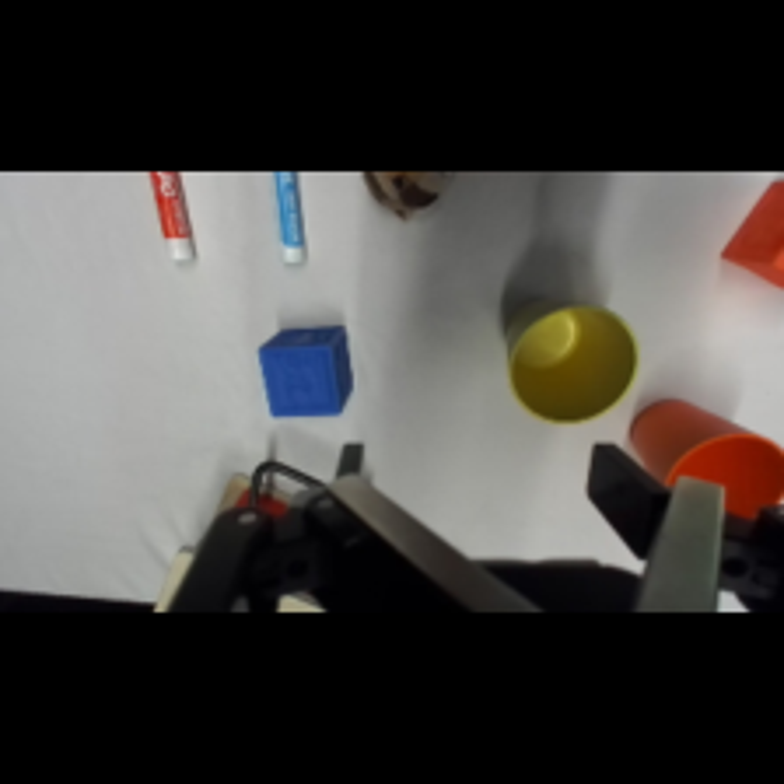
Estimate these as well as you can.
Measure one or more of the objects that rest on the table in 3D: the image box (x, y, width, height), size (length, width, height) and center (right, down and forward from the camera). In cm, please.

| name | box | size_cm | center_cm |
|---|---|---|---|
| blue cube | [259, 326, 95, 90] | [5.9, 5.7, 5.3] | [-6.2, -1.9, 33.5] |
| yellow cup | [508, 301, 129, 123] | [7.9, 7.8, 7.3] | [12.2, -3.0, 30.5] |

